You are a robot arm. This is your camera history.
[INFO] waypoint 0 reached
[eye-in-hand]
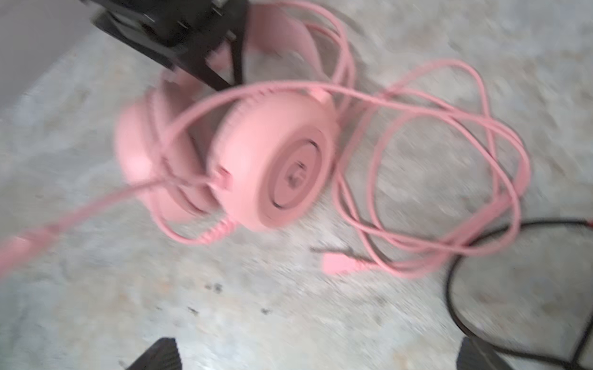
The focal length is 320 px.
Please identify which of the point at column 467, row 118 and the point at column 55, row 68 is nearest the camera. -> the point at column 467, row 118
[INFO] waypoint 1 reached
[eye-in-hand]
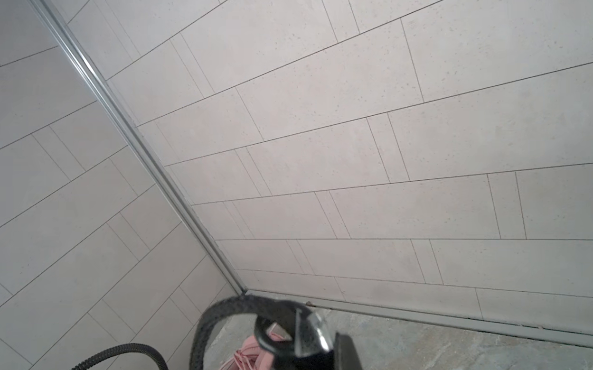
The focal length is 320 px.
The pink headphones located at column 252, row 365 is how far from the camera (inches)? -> about 28.3 inches
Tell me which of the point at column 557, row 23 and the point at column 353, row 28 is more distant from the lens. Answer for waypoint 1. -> the point at column 353, row 28
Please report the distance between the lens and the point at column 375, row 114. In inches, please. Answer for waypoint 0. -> about 11.5 inches
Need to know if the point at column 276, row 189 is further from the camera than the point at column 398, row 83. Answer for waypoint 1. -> yes
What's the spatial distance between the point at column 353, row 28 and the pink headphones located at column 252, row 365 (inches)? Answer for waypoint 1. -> about 26.0 inches
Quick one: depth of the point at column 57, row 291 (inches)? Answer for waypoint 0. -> about 12.5 inches
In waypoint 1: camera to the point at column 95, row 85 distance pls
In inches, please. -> about 32.5 inches
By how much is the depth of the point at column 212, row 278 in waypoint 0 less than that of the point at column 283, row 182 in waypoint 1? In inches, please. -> 17.5 inches
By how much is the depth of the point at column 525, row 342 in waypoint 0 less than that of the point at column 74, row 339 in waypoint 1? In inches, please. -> 22.0 inches
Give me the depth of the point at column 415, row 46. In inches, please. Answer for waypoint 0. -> about 11.9 inches
